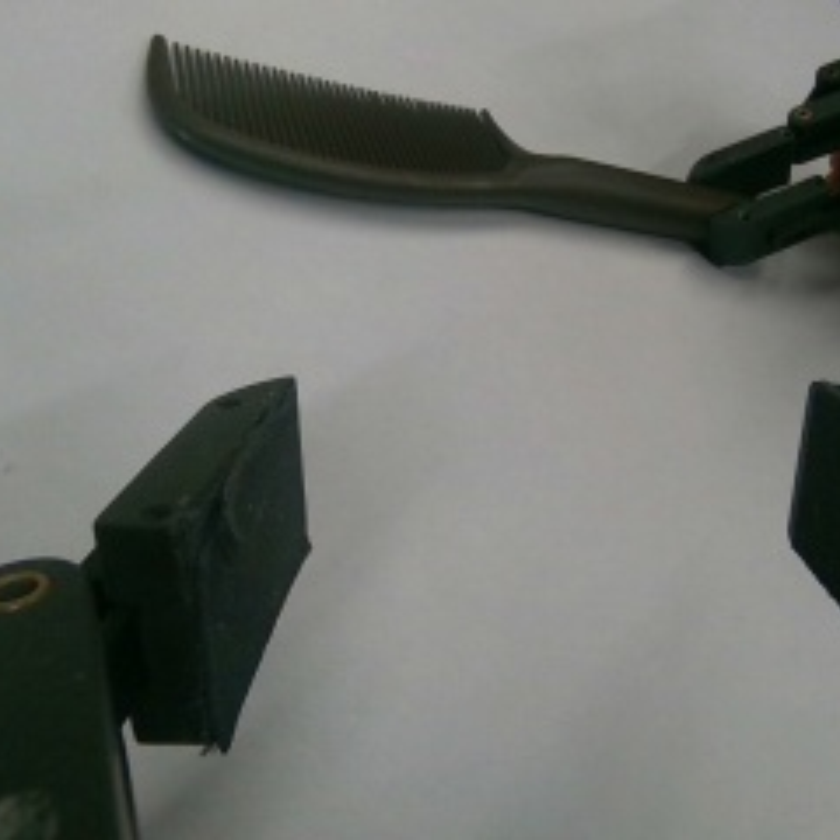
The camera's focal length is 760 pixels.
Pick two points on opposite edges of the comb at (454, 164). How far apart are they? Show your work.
Physical span: about 18.1 cm
Endpoints: (151, 94), (710, 224)
Apparent span = sqrt((710 - 151)^2 + (224 - 94)^2) = 574 px
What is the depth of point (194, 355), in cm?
16.6
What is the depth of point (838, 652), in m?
0.212
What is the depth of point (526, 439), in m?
0.198
